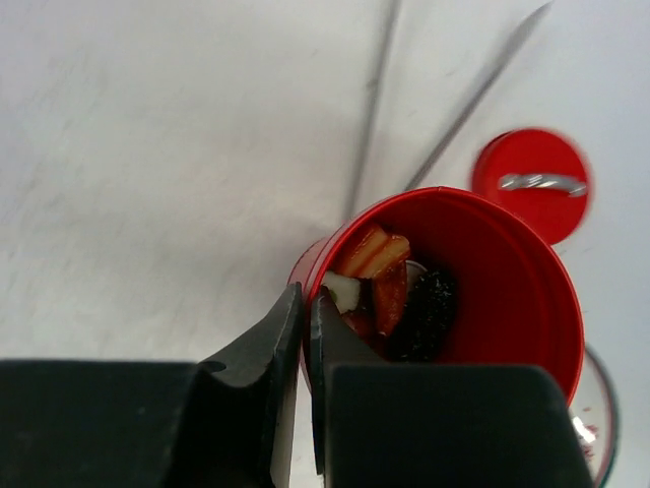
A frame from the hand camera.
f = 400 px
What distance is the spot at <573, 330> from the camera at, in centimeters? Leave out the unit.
15.7
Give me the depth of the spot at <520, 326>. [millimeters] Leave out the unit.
191
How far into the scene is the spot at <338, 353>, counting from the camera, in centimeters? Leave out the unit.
8.4
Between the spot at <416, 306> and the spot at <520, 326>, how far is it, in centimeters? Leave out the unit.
6.3
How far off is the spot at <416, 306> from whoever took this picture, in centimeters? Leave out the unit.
24.1
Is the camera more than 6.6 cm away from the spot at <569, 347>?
yes
